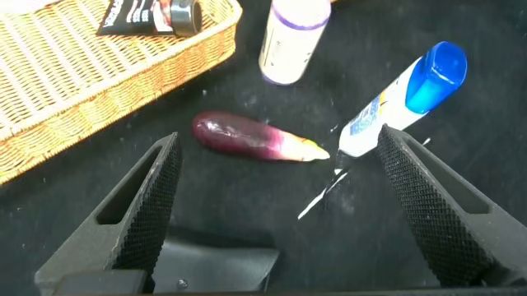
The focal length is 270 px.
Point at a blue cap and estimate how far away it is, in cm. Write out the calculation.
Pixel: (438, 76)
Endpoints: (418, 62), (450, 94)
Size in the image = sqrt((450 - 418)^2 + (94 - 62)^2) = 45 px
Physical size ≈ 3.7 cm
Depth = focal length * physical size / size in the image = 270 * 3.7 / 45 = 22.2 cm
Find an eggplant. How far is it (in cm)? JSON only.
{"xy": [229, 132], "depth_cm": 29.9}
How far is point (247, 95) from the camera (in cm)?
36.1
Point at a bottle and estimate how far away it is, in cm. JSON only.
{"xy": [299, 16], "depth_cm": 27.5}
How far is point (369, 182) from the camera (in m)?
0.345
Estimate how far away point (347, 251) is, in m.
0.308
